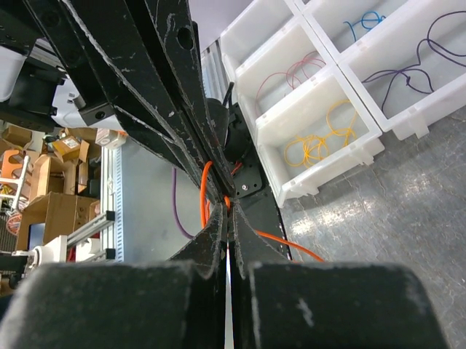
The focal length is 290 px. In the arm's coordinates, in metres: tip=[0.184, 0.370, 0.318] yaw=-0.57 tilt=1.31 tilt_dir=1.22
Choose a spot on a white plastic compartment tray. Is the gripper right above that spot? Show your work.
White plastic compartment tray: at (300, 114)
Where the gripper would land: (372, 248)
Error right in the picture ~ -0.058 m
Error up in the picture ~ 0.202 m
Picture right, in the arm's axes = (cos(yaw), sin(yaw)) = (cos(-0.57), sin(-0.57)) = (0.842, -0.540)
Picture up, in the arm's axes = (-sin(yaw), cos(yaw)) = (0.540, 0.842)
Move = error right * picture right + error up * picture up = -0.058 * (0.842, -0.540) + 0.202 * (0.540, 0.842) = (0.060, 0.201) m
Target = tip + move = (0.184, 0.370) + (0.060, 0.201) = (0.244, 0.571) m
Length of the move = sqrt(0.060**2 + 0.201**2) = 0.210 m
Lined up (within 0.02 m)? 0.210 >= 0.02, so no
